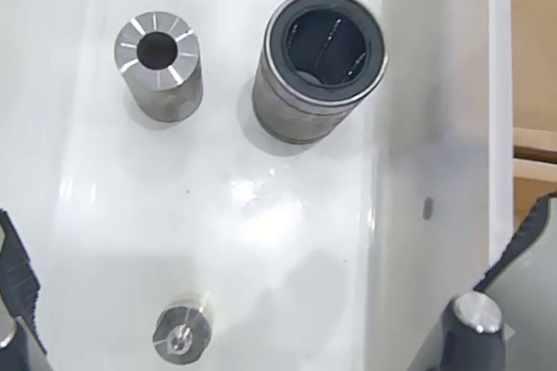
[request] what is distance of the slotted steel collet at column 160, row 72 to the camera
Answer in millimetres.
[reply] It's 192 millimetres away.
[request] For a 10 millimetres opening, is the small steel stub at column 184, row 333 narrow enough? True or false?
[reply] false
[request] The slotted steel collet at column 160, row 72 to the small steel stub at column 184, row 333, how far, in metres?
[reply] Close to 0.112 metres.
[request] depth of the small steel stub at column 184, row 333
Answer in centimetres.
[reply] Roughly 18.0 centimetres from the viewpoint.
